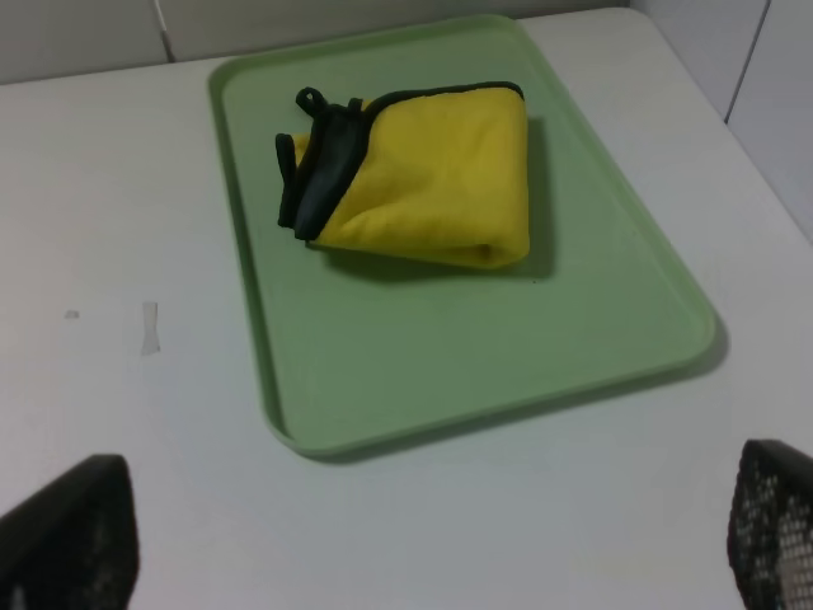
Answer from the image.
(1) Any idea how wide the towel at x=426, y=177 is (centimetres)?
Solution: about 16.1 cm
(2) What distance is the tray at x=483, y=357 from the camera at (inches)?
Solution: about 18.1 in
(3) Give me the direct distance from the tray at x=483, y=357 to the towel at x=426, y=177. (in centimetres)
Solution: about 12.7 cm
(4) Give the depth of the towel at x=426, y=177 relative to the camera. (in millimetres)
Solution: about 503 mm
